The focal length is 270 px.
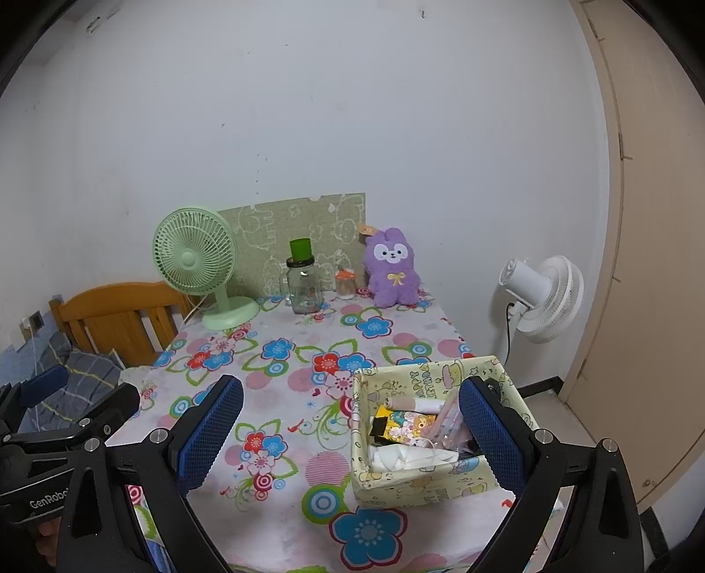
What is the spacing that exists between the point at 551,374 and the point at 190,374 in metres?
1.55

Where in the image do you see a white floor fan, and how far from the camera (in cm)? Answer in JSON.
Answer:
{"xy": [544, 299], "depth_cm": 65.8}

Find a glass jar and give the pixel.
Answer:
(303,286)

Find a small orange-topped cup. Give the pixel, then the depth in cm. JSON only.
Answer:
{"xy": [345, 284], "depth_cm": 73.2}

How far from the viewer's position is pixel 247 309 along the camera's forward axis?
711 millimetres

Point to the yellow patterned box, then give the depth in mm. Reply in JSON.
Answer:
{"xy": [410, 485], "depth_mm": 204}

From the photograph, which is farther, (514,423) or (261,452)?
(261,452)

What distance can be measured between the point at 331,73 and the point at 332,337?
70.9cm

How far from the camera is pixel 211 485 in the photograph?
0.27 metres

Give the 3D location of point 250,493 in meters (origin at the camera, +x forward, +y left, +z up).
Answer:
(0.265, 0.126, -0.243)

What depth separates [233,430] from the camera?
362 millimetres

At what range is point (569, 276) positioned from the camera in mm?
580

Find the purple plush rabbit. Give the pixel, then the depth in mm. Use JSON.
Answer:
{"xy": [392, 273], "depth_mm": 681}

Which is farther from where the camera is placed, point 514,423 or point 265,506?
point 265,506

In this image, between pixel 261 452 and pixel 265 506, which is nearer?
pixel 265 506

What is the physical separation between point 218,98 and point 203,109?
2.09 inches

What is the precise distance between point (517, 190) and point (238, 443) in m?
0.99

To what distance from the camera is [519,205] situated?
2.424ft

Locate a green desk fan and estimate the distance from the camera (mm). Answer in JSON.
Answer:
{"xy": [198, 269], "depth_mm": 540}

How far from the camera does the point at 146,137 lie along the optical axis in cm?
55.7

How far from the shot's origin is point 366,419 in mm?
318

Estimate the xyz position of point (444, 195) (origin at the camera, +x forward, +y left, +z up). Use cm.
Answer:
(72.5, -27.7, 31.4)

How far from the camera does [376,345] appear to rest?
1.805ft
